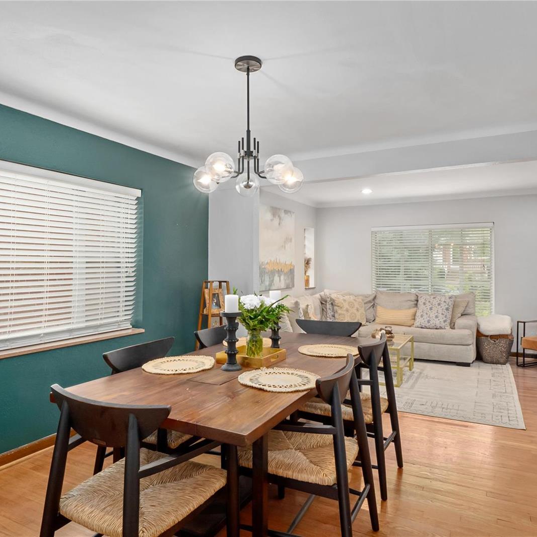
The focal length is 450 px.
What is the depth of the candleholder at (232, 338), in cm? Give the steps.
Edge pixels: (230, 312), (231, 371)
Real size ≈ 29.3 cm
Size in the image = √((231 − 230)² + (371 − 312)²) = 59 px
Depth = focal length × real size ÷ size in the image = 450 × 29.3 ÷ 59 = 223.5 cm
